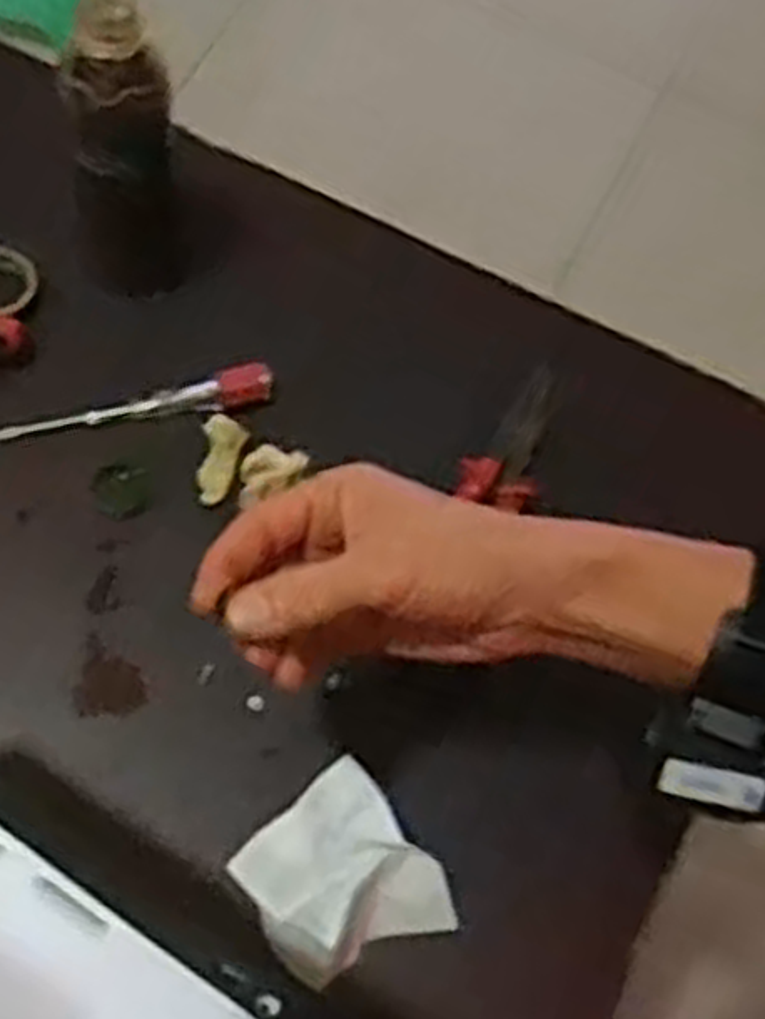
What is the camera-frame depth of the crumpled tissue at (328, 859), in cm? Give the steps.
Edge pixels: (326, 767), (455, 930)
True size across the view ≈ 10.5 cm
Apparent size = √((455 - 326)² + (930 - 767)²) = 208 px
Focal length ≈ 1290 px
Depth = focal length · true size / apparent size = 1290 · 10.5 / 208 = 65.1 cm
